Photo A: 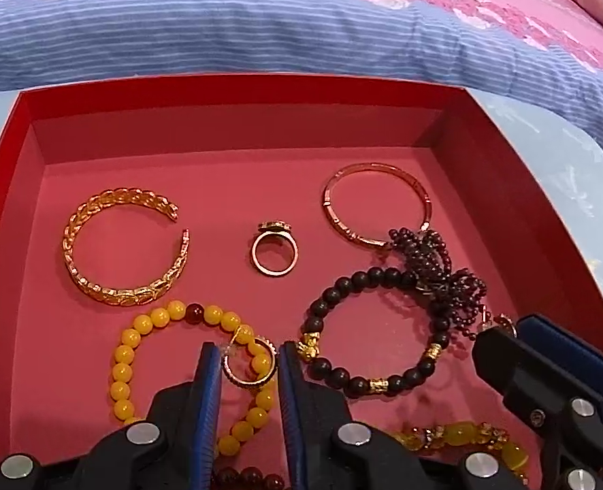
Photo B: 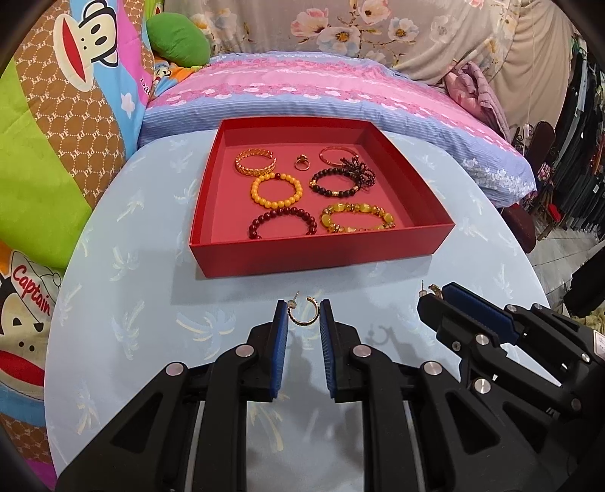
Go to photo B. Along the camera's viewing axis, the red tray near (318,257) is 19.4 centimeters out.
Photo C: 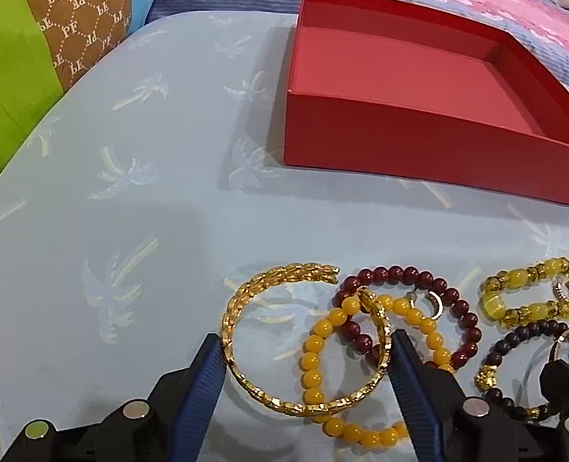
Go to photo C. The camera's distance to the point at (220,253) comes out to 16.8 centimeters.
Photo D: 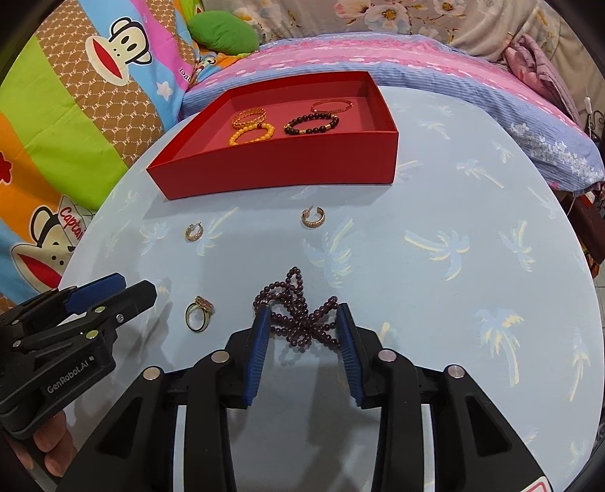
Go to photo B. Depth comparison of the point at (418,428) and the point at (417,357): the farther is the point at (417,357).
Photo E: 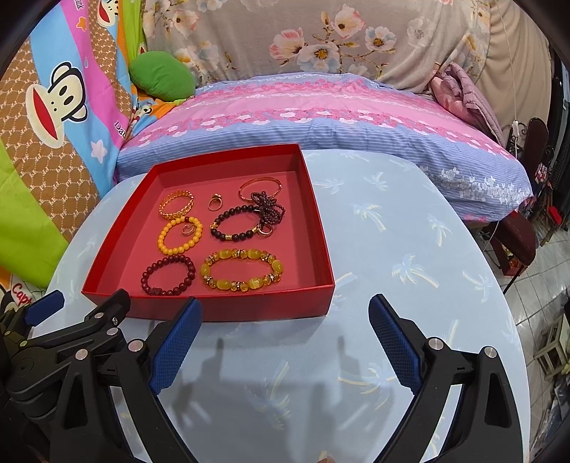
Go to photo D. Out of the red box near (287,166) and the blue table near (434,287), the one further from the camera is the red box.
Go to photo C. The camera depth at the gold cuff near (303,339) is 14.5 centimeters.
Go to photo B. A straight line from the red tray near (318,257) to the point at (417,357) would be 12.4 centimeters long.
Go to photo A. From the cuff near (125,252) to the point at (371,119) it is 14.8 centimeters.
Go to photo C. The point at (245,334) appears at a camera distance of 14.5 centimeters.
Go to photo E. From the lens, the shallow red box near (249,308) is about 15.8 centimeters away.
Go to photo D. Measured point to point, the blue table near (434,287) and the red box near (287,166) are 14.3 centimeters apart.
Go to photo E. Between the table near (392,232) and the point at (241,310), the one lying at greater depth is the table near (392,232).
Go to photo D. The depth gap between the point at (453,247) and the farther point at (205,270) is 2.7 centimeters.
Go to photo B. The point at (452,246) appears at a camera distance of 24.5 centimeters.
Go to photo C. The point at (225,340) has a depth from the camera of 12.3 centimeters.
